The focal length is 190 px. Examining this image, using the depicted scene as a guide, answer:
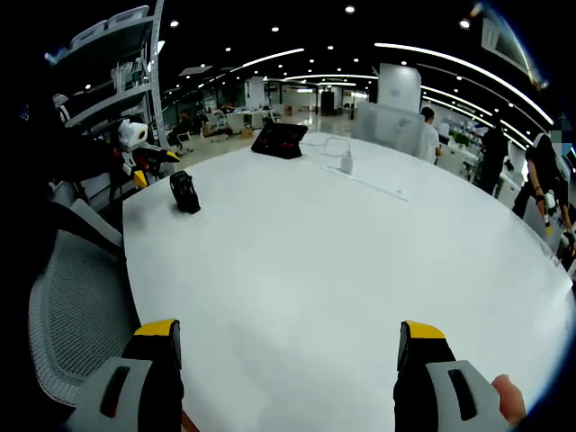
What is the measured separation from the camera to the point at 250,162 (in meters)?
0.628

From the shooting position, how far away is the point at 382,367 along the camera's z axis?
15.1cm

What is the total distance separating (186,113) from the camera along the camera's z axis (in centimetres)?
375.3

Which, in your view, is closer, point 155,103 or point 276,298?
point 276,298

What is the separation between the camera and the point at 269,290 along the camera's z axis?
0.791 ft

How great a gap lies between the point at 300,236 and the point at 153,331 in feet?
0.880

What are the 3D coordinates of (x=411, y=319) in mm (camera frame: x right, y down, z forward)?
(158, 116, 190)

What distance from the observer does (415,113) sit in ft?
2.562

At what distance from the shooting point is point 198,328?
0.633 ft

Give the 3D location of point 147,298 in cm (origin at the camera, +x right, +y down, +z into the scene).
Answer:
(-21.7, 10.4, 21.8)

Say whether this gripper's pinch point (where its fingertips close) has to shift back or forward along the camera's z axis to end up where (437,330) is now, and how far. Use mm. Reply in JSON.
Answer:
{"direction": "back", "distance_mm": 53}

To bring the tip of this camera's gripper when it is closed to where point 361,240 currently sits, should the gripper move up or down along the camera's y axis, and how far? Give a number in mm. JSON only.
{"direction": "up", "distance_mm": 44}

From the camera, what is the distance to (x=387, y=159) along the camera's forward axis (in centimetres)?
68.5

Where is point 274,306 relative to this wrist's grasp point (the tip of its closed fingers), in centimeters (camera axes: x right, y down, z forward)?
(-2.3, 3.2, 9.6)

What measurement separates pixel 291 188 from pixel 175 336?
41.6 cm

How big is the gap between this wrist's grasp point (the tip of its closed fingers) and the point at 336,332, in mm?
99

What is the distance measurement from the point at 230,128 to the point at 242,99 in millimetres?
1589

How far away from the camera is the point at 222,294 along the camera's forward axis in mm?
234

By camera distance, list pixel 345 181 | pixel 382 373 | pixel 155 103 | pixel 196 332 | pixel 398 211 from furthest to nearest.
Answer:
pixel 155 103, pixel 345 181, pixel 398 211, pixel 196 332, pixel 382 373

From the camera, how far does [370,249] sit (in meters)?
0.294

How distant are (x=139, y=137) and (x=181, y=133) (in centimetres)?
415.0

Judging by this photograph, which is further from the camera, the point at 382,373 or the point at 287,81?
the point at 287,81

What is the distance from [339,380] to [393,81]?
559.7cm

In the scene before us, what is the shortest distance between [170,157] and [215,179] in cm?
15.7

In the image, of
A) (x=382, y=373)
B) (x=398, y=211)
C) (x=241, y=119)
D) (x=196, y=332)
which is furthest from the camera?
(x=241, y=119)

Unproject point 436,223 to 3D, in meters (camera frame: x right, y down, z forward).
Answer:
(0.341, -0.015, 0.347)

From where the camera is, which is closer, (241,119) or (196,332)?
(196,332)
